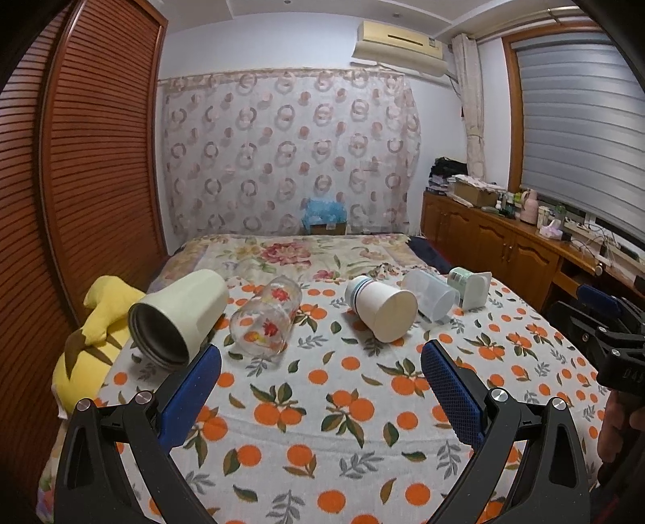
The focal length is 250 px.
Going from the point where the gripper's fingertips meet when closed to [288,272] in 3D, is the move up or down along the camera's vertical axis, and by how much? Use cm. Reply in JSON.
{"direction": "up", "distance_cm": 4.4}

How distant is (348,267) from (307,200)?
3.910 feet

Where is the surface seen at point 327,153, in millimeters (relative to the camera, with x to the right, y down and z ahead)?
(47, -1047, 1973)

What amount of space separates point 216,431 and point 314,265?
39.71 inches

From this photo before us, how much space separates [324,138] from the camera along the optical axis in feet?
6.255

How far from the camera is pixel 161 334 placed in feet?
0.844

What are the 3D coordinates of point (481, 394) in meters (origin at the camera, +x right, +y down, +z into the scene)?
(0.055, 0.042, 0.065)

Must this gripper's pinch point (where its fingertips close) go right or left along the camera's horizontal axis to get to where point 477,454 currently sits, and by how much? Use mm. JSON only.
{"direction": "right", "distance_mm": 40}

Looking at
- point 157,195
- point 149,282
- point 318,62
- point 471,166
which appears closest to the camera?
point 149,282

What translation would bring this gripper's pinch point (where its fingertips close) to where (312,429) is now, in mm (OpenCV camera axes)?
(-8, 103, 60)

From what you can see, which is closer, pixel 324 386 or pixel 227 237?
pixel 324 386

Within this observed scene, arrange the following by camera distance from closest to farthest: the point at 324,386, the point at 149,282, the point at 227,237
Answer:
1. the point at 324,386
2. the point at 149,282
3. the point at 227,237

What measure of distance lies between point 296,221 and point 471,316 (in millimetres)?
1984

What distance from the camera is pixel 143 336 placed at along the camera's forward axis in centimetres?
23.4

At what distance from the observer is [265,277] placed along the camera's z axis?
102.9 centimetres

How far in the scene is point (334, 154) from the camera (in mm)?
1983

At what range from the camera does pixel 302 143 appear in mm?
1905

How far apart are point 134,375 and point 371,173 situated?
7.289 ft

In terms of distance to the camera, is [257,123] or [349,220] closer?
[257,123]

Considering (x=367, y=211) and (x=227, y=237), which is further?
(x=367, y=211)

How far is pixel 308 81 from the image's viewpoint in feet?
5.392

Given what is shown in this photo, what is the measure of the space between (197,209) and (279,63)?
1512mm

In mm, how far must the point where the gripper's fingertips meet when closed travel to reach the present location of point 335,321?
214

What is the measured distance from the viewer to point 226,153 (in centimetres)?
182.3

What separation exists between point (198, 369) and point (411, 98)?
252.9cm

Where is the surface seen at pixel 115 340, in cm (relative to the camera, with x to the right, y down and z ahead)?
(-45.7, 14.6, 38.9)

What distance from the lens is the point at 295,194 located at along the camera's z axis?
2.087 meters
